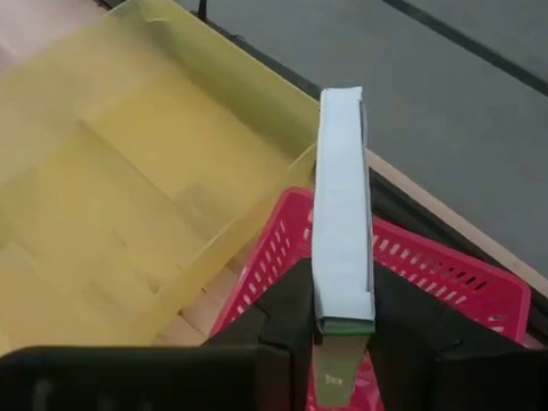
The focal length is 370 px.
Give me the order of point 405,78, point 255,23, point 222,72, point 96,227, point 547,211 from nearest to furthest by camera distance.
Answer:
point 96,227
point 222,72
point 547,211
point 405,78
point 255,23

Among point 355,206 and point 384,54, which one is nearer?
point 355,206

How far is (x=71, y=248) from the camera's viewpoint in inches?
10.72

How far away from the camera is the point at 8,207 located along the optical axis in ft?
0.938

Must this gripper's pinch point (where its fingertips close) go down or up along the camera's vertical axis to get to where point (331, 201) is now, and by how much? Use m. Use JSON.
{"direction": "up", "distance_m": 0.020}

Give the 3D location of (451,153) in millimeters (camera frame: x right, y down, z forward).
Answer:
(675, -197, 1359)

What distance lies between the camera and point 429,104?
146.4cm

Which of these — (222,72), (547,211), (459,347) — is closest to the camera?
(459,347)

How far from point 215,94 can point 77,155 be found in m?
0.121

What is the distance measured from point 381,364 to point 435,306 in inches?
0.85

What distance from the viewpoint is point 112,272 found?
10.42 inches

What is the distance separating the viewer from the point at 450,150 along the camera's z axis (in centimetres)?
136.4

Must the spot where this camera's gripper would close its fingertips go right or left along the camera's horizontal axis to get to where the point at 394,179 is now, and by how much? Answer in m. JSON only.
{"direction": "right", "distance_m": 0.075}

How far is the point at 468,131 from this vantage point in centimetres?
139.9

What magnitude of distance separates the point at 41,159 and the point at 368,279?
0.997 feet

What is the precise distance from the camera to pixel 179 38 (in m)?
0.311

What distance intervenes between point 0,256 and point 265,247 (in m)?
0.192

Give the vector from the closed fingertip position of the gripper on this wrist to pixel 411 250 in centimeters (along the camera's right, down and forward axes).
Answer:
(6.4, 0.8, 11.0)

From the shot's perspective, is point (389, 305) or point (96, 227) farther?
point (96, 227)

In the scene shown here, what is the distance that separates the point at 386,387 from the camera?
0.264 feet

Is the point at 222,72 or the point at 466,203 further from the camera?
the point at 466,203

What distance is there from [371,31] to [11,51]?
5.264 feet

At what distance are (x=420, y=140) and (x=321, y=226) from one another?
1.430 m

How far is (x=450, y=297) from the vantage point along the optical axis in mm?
218

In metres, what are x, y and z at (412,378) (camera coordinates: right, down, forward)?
(0.026, 0.032, 0.066)

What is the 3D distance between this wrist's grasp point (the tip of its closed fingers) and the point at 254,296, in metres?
0.115

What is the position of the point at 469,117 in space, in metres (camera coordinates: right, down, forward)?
(0.789, -0.356, 1.433)
